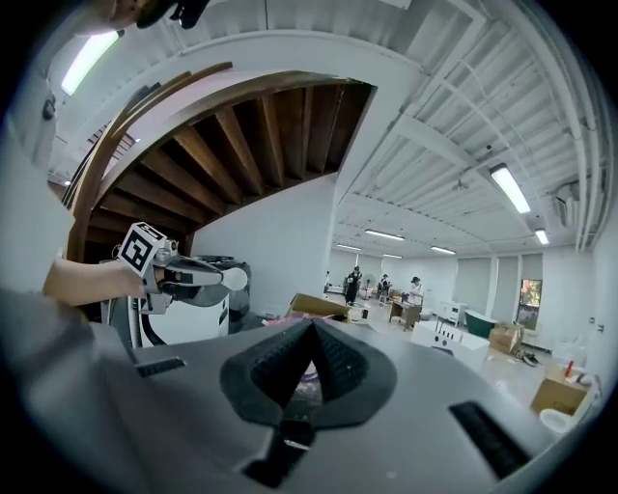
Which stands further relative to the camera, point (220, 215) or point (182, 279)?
point (220, 215)

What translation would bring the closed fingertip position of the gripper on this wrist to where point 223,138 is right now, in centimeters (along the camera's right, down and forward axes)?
(-59.8, -79.3, 65.3)

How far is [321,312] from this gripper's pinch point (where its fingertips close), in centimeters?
136.4

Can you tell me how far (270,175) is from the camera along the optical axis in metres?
1.487

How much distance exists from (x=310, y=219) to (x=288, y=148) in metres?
0.875

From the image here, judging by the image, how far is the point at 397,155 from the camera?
1433 millimetres

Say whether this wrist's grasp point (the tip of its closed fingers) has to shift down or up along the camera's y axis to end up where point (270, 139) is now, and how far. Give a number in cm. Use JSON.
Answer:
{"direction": "up", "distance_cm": 88.5}

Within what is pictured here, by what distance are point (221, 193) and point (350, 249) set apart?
15.652 ft

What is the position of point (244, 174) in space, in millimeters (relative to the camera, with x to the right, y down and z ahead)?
(-649, -700, 1233)

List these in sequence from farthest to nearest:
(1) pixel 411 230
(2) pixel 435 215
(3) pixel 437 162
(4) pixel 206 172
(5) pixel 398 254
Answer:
(5) pixel 398 254, (1) pixel 411 230, (2) pixel 435 215, (3) pixel 437 162, (4) pixel 206 172

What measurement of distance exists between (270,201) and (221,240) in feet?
2.621

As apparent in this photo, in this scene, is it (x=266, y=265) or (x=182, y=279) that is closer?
(x=182, y=279)

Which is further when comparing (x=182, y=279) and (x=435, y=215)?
(x=435, y=215)

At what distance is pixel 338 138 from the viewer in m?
1.333

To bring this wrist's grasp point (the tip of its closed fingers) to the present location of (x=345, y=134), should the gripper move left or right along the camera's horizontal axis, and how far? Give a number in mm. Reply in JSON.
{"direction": "right", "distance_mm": 342}

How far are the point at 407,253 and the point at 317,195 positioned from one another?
186.85 inches

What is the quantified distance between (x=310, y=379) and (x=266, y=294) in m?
1.430

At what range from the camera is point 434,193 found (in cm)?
186.2

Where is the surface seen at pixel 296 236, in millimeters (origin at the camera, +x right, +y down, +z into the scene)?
(-195, -129, 1788)

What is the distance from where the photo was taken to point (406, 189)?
6.659 ft

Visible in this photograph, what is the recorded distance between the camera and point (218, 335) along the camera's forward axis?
61.6cm

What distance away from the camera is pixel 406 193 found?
213.3cm

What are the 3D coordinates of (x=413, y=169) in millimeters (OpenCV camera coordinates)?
(1328, -1027, 1553)

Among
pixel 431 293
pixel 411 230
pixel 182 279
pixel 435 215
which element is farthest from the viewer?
pixel 431 293

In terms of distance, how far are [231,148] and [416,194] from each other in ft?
8.629

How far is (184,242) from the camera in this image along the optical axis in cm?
160.8

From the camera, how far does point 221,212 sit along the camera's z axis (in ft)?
5.294
